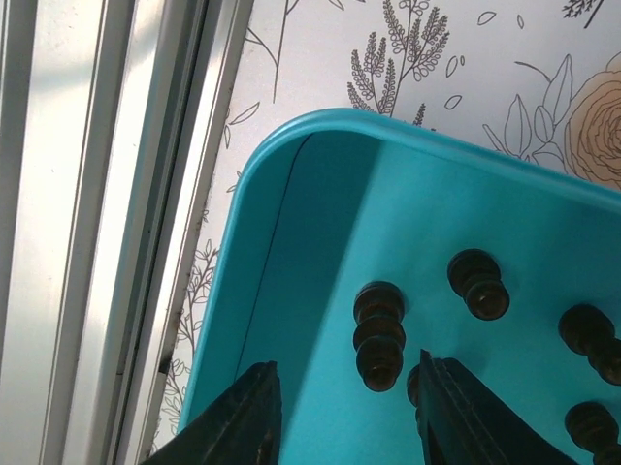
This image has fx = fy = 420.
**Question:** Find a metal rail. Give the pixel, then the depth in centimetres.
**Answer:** x=53, y=232, 14.8 centimeters

